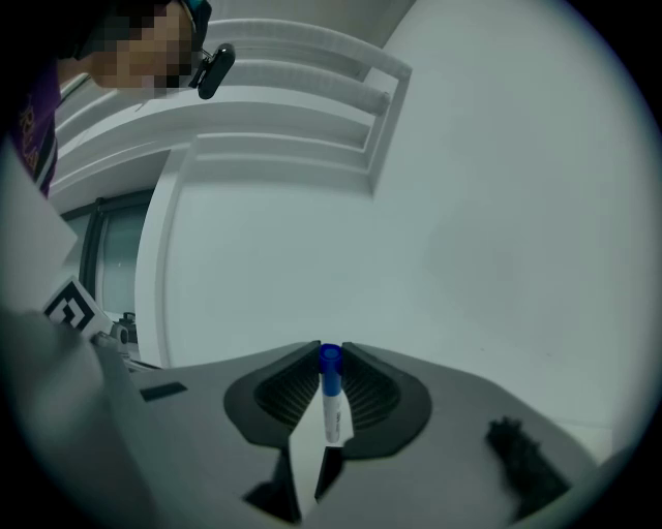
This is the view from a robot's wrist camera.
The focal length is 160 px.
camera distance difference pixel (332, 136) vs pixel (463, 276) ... 43.4 cm.
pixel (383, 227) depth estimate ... 72.1 cm.
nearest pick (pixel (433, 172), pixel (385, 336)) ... Pixel (433, 172).
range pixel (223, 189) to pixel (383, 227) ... 73.8 cm.
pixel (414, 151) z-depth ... 48.9 cm.
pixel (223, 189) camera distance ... 54.6 cm.
